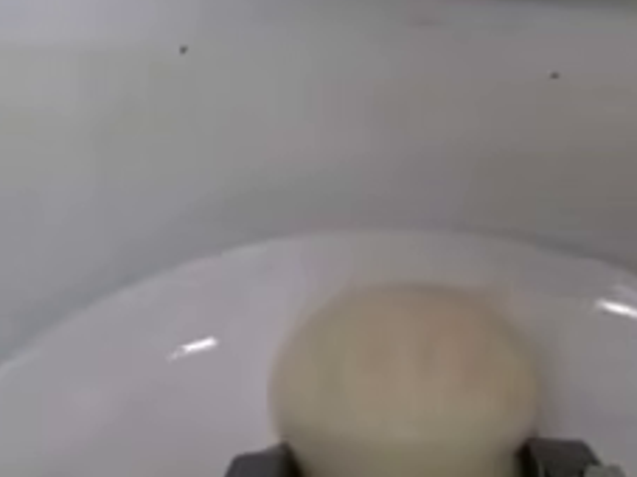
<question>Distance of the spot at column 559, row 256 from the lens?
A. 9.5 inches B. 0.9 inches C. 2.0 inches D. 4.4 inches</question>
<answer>A. 9.5 inches</answer>
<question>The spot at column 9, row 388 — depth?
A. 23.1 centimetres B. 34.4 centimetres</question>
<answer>A. 23.1 centimetres</answer>
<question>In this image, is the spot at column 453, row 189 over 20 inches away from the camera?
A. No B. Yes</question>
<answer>A. No</answer>
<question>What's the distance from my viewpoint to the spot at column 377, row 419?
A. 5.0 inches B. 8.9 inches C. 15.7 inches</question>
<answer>B. 8.9 inches</answer>
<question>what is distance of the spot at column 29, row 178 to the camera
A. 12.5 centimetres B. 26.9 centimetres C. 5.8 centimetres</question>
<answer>B. 26.9 centimetres</answer>
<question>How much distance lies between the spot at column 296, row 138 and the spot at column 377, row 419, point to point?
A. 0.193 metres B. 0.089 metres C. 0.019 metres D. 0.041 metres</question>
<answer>B. 0.089 metres</answer>
